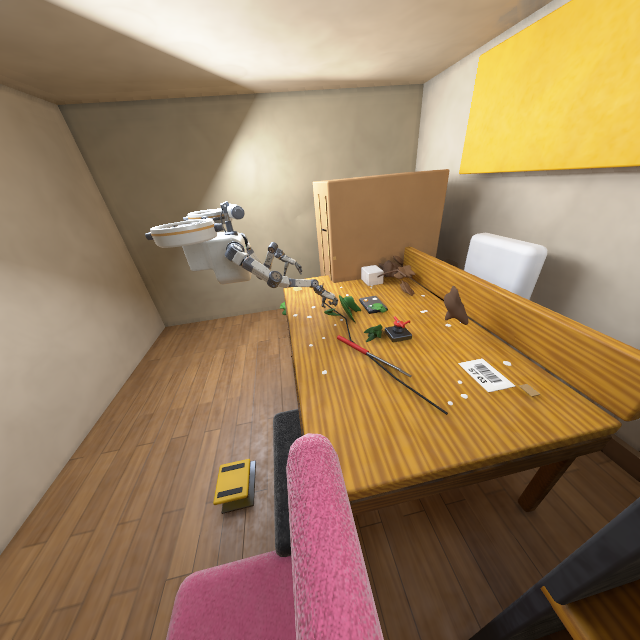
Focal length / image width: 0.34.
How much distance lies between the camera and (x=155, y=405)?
6.881 ft

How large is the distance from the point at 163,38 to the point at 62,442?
8.682 feet

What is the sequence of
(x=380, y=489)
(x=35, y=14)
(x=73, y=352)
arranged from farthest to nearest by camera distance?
(x=73, y=352) → (x=35, y=14) → (x=380, y=489)

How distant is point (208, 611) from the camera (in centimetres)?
78.9

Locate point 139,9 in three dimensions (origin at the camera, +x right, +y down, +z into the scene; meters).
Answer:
(-0.850, -1.462, 1.136)

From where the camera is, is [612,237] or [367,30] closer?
[612,237]

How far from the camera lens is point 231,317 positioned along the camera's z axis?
3387 mm

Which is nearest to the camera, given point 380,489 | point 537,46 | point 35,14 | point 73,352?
point 380,489

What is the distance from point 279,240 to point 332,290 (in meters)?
1.37

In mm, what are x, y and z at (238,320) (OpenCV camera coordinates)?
(-1113, 7, 3294)

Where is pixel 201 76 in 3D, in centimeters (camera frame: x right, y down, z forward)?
(-91.9, -188.8, 187.0)

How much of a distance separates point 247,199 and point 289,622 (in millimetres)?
3146

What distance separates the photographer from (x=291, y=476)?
0.49 m

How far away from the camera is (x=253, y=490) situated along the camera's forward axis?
4.702ft

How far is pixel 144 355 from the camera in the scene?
9.064 feet

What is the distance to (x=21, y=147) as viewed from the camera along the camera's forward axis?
1756 mm

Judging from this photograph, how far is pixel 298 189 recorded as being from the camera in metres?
2.79

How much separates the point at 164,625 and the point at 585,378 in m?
2.01

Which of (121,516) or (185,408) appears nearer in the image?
(121,516)

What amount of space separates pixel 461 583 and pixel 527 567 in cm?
31.4

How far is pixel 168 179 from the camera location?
2.53 meters

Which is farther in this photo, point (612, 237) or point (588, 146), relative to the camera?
point (612, 237)

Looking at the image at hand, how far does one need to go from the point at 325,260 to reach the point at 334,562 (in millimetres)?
2268
